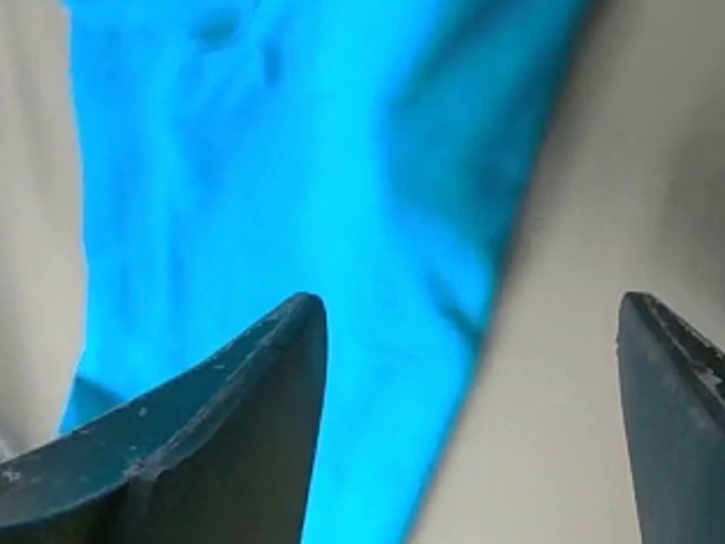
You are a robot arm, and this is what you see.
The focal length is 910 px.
Along the camera's viewing axis, point [582, 105] is 15 centimetres out.
Along the camera's viewing axis, point [19, 501] is 7 centimetres out.
Along the camera's viewing axis, point [84, 63] is 30 centimetres out.
